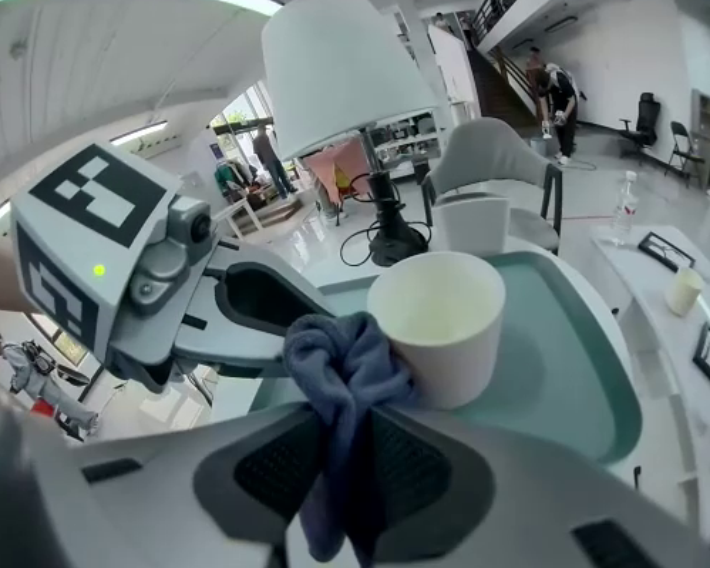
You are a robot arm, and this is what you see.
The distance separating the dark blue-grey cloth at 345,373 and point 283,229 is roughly 133.1 inches.
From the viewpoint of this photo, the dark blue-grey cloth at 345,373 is 4.1 inches away.
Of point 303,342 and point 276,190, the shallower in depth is point 303,342.
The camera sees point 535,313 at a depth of 7.3 inches.
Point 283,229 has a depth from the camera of 125.2 inches.
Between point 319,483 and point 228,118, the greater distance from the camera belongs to point 228,118.
